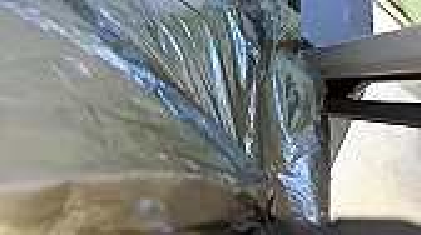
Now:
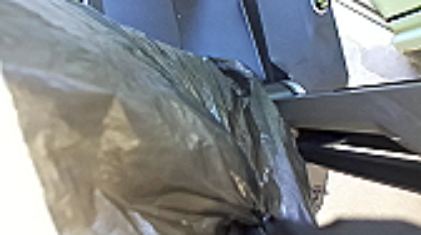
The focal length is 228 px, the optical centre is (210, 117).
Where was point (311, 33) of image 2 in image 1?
[345, 17]
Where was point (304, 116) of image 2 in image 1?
[342, 59]
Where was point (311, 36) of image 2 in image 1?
[345, 20]
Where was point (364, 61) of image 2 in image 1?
hidden
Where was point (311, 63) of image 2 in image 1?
hidden
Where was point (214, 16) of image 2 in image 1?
out of view
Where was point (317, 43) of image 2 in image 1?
[348, 29]
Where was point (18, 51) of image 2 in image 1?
out of view
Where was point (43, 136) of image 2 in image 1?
out of view
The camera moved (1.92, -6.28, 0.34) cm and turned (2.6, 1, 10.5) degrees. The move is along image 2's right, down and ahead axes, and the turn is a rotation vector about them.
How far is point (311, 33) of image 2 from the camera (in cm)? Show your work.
Match in image 1: (345, 17)
Lens distortion: small
Corrected for the turn = (345, 17) rotated by (-2.6, -1, -10.5) degrees = (318, 8)
Shift in y = 8 - 33 = -25 px
Pixels from centre = 8 - 117 = -109 px
Depth = (focal length * move down - pixels from centre * move ahead) / shift = (228 * (-6.28) - (-109) * 0.34) / (-25) = (-1431.84 - (-37.06)) / (-25) = -1394.78 / (-25) = 55.8 cm
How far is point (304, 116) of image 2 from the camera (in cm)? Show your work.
Match in image 1: (342, 59)
Lens distortion: small
Corrected for the turn = (342, 59) rotated by (-2.6, -1, -10.5) degrees = (324, 48)
Shift in y = 48 - 116 = -68 px
Pixels from centre = 48 - 117 = -69 px
Depth = (focal length * move down - pixels from centre * move ahead) / shift = (228 * (-6.28) - (-69) * 0.34) / (-68) = (-1431.84 - (-23.46)) / (-68) = -1408.38 / (-68) = 20.7 cm
